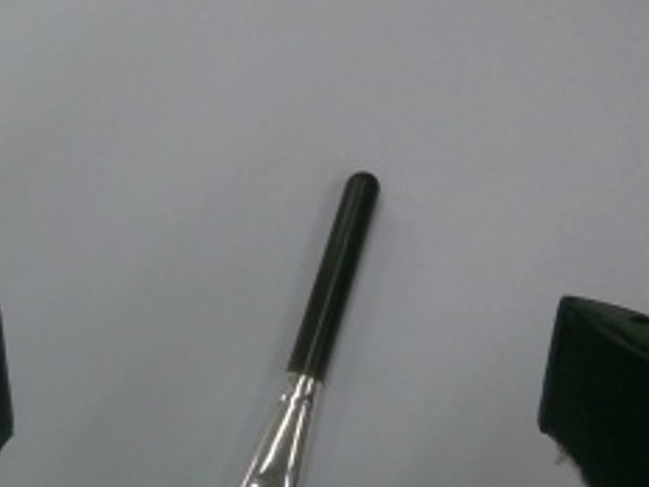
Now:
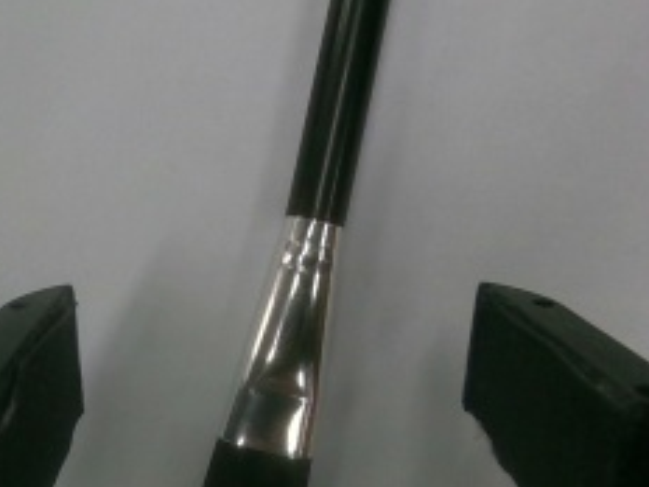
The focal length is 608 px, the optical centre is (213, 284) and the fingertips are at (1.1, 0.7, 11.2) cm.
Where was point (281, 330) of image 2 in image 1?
[276, 445]
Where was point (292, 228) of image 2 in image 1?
[289, 379]
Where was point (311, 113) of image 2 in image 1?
[309, 307]
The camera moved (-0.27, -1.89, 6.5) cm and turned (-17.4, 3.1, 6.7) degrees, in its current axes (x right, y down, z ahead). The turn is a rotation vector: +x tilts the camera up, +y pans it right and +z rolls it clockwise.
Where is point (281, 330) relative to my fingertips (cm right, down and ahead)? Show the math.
Same point in image 1: (276, 445)
Lens distortion: small
With the camera's turn undone = (276, 445) rotated by (17.4, -3.1, -6.7) degrees = (248, 251)
Shift in y = 251 − 330 = -79 px
Pixels from centre = 251 − 284 = -33 px
Depth = (focal length × move down − pixels from centre × move ahead) ÷ shift = (608 × (-1.89) − (-33) × 6.5) ÷ (-79) = (-1149.12 − (-214.5)) ÷ (-79) = -934.62 ÷ (-79) = 11.8 cm
Right of the camera = (x − centre x) × depth ÷ focal length = (281 − 213) × 11.8 ÷ 608 = 1.3 cm
Down from the camera = (y − centre y) × depth ÷ focal length = (330 − 284) × 11.8 ÷ 608 = 0.9 cm
Offset = (right, down, depth) − fingertips = (1.3, 0.9, 11.8) − (1.1, 0.7, 11.2) = (0.2, 0.2, 0.6) cm
Between the fingers? yes
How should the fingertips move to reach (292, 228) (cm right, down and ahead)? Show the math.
Same point in image 1: (289, 379)
Lens distortion: small
With the camera's turn undone = (289, 379) rotated by (17.4, -3.1, -6.7) degrees = (255, 186)
Shift in y = 186 − 228 = -42 px
Pixels from centre = 186 − 284 = -98 px
Depth = (focal length × move down − pixels from centre × move ahead) ÷ shift = (608 × (-1.89) − (-98) × 6.5) ÷ (-42) = (-1149.12 − (-637)) ÷ (-42) = -512.12 ÷ (-42) = 12.2 cm
Right of the camera = (x − centre x) × depth ÷ focal length = (292 − 213) × 12.2 ÷ 608 = 1.6 cm
Down from the camera = (y − centre y) × depth ÷ focal length = (228 − 284) × 12.2 ÷ 608 = -1.1 cm
Offset = (right, down, depth) − fingertips = (1.6, -1.1, 12.2) − (1.1, 0.7, 11.2) = (0.5, -1.8, 1.0) cm
Between the fingers? maybe
